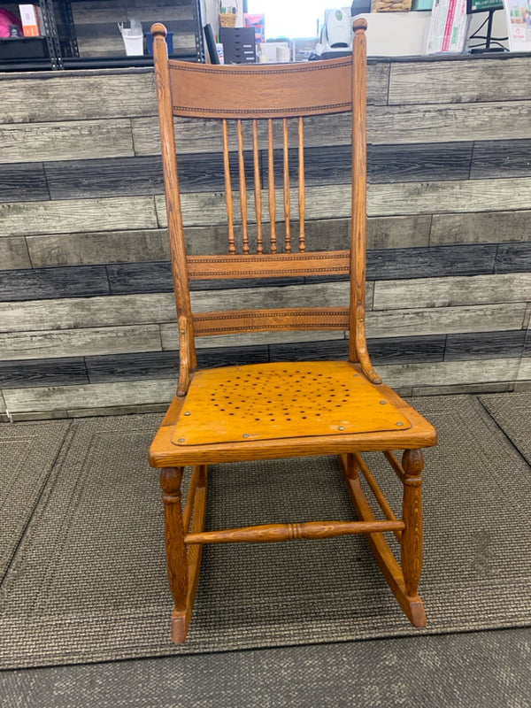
Q: Measured from the camera, is the chair back post near (173, 208) farther than the display stand?
A. No
B. Yes
A: A.
Q: Measured from the camera, is pixel (141, 562) farther than pixel (300, 284)?
A. No
B. Yes
A: A.
Q: Measured from the camera, is pixel (436, 167) farther than pixel (113, 592)?
A. No
B. Yes
A: B.
Q: How long would a straight line from the chair back post near (173, 208) to the display stand near (488, 37) be?
A. 89.9 centimeters
B. 47.9 centimeters
A: A.
Q: distance from pixel (113, 592) to pixel (300, 284)?
A. 79.9 centimeters
B. 56.5 centimeters
A: A.
